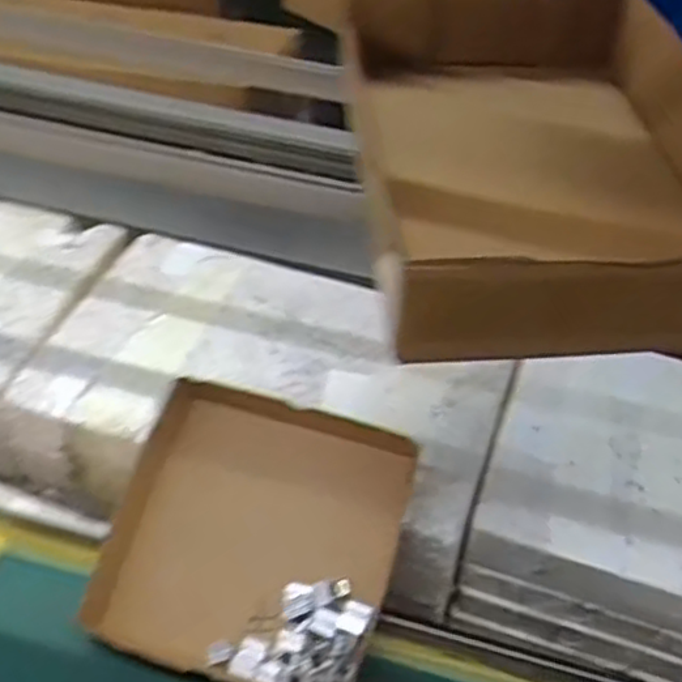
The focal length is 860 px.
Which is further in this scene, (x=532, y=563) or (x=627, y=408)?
(x=627, y=408)

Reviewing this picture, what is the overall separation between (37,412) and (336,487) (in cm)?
29.9

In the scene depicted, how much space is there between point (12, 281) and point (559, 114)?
0.61 meters

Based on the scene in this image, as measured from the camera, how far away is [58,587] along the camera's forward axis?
0.74 metres

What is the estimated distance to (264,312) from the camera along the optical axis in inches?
38.06

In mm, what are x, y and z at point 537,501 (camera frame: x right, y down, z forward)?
(180, 147, 777)

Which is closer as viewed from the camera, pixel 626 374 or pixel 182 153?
pixel 626 374

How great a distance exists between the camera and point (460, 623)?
0.83 metres

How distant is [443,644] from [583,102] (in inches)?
18.30

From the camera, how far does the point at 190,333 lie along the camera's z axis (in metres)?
0.91

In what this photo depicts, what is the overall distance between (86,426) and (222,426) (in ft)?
0.45

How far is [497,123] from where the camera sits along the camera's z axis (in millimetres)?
724

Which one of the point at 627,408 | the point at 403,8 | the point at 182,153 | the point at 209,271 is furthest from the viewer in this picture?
the point at 182,153

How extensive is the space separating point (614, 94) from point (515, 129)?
85 millimetres

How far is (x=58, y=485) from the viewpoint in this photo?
2.957 ft

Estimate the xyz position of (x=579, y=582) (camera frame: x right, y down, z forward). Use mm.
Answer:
(210, 212, 743)

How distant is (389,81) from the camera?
0.76 metres

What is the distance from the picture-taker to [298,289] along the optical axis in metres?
0.96

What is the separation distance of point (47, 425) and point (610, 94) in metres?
0.59

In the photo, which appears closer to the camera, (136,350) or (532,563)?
(532,563)

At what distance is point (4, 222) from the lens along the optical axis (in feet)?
3.42

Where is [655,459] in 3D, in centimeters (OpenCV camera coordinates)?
(30.5, 11.5, 82.0)

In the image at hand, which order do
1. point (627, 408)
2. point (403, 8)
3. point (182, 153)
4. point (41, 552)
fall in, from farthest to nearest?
point (182, 153)
point (627, 408)
point (41, 552)
point (403, 8)
